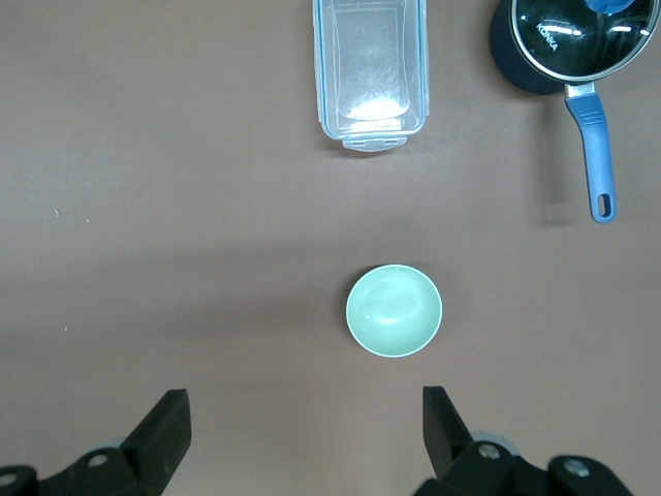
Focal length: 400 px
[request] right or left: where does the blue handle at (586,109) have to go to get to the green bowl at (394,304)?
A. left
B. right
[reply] A. left
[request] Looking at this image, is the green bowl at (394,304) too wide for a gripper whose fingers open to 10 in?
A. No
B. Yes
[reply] A. No
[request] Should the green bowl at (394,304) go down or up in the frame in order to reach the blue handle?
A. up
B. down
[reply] A. up
